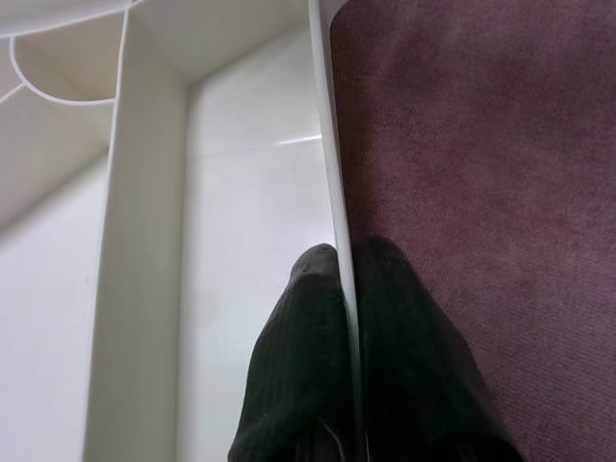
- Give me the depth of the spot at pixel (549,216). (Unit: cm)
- Approximately 13.2 centimetres
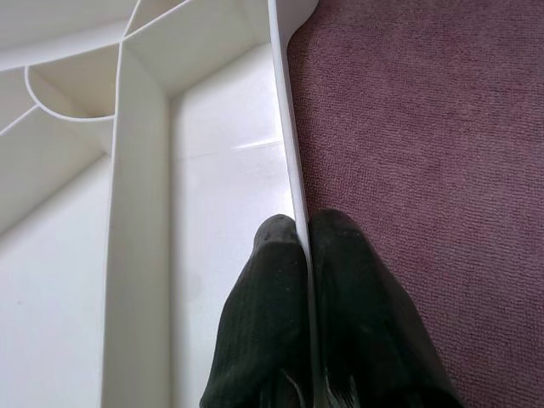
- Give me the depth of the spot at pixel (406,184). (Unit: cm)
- Approximately 12.9 centimetres
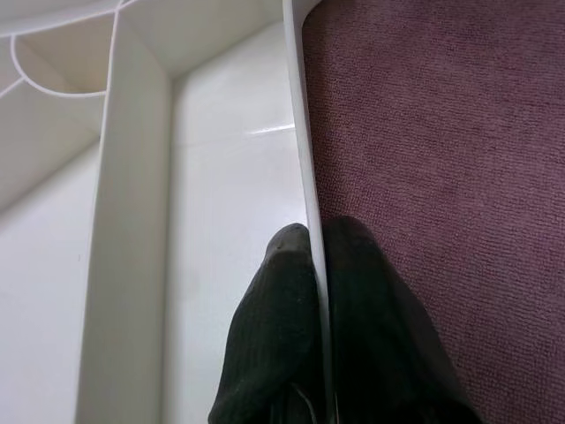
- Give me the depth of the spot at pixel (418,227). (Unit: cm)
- Approximately 11.2 centimetres
